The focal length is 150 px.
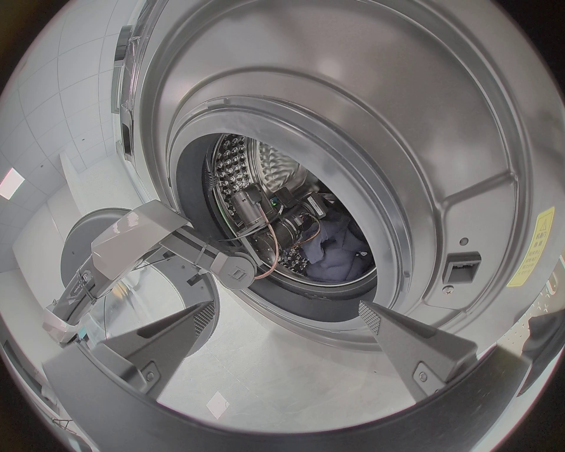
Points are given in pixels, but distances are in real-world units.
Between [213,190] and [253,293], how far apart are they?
0.22 meters

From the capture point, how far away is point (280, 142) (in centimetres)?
6.9

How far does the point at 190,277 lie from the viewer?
0.28m

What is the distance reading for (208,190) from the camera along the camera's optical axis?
0.25 meters

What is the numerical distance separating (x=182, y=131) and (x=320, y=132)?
0.368ft

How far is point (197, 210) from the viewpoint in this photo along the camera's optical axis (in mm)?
254

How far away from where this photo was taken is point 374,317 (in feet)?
0.24

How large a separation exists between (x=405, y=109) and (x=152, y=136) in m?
0.24

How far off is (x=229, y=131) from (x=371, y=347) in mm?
299

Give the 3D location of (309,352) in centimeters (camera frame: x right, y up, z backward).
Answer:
(8.9, -43.2, -42.4)

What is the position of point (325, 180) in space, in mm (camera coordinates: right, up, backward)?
(20, 21, -70)

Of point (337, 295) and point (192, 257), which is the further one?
point (337, 295)

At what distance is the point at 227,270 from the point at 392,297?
184 mm

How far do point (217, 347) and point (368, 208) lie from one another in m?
0.85

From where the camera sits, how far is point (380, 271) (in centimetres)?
8.3

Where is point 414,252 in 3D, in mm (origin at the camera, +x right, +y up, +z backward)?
(71, -14, -66)

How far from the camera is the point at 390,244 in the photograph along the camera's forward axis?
70 mm

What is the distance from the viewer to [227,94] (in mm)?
67

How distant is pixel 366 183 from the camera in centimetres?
6.1

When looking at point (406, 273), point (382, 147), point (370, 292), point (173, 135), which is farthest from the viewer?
point (370, 292)

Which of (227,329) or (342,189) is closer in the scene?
(342,189)

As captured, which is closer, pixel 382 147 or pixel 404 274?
pixel 382 147

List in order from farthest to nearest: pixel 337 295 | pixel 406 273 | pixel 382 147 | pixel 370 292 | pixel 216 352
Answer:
pixel 216 352, pixel 337 295, pixel 370 292, pixel 406 273, pixel 382 147
